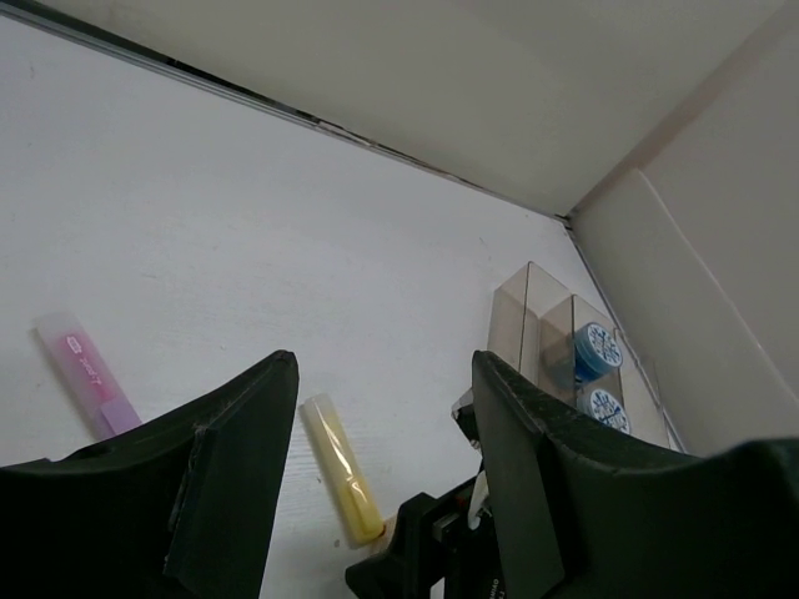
Input: Would you say the pink pen is left or right of the gripper?
Output: Left.
Input: what depth is the pink pen at
In centimetres, please.
Output: Approx. 30.9 centimetres.
Input: how far ahead of the gripper tips is the pale yellow plastic marker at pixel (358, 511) along its axis
In centimetres, please.
Output: Approx. 2.8 centimetres.
Input: Can you see if the pale yellow plastic marker is left of the fingertips?
Output: Yes.
